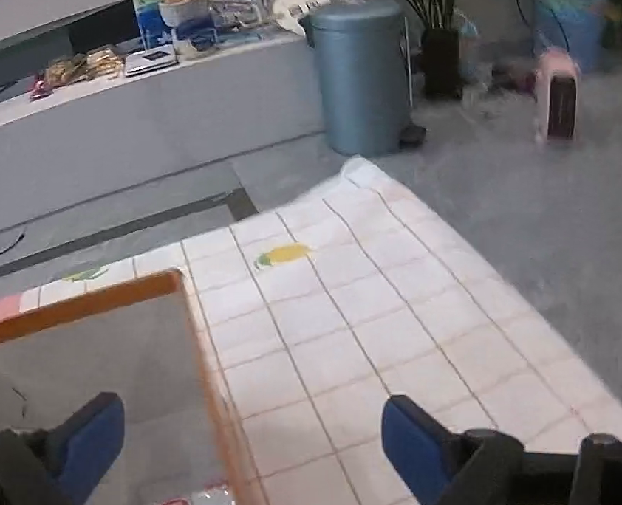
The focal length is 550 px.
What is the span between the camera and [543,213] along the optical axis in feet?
3.91

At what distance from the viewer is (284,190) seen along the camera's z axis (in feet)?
4.57

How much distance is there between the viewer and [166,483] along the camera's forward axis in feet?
1.00

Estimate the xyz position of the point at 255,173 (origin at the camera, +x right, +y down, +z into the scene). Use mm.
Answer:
(-148, -215, 1488)

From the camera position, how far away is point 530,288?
3.306 ft

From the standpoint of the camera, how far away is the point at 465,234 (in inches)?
45.61

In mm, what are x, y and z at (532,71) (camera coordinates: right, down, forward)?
(818, -659, 1830)

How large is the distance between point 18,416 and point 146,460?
0.09 metres

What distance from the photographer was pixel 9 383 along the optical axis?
0.29m

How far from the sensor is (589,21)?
5.785 ft

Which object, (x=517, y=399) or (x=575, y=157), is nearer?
(x=517, y=399)

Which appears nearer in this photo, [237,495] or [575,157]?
[237,495]

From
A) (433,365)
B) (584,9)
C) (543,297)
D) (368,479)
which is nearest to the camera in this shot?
(368,479)

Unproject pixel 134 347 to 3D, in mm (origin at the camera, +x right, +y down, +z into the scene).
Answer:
(-102, 55, 304)

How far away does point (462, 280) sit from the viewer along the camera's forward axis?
430 mm

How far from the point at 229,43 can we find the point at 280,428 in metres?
1.34

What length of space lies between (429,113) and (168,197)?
2.757 ft

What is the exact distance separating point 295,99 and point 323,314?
122.7 cm

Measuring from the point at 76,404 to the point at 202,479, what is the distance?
0.305ft

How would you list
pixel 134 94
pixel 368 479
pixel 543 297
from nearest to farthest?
pixel 368 479 → pixel 543 297 → pixel 134 94

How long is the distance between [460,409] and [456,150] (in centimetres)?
123.6

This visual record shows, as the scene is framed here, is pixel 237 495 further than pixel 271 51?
No

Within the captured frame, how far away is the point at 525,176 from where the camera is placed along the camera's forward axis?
4.338 feet
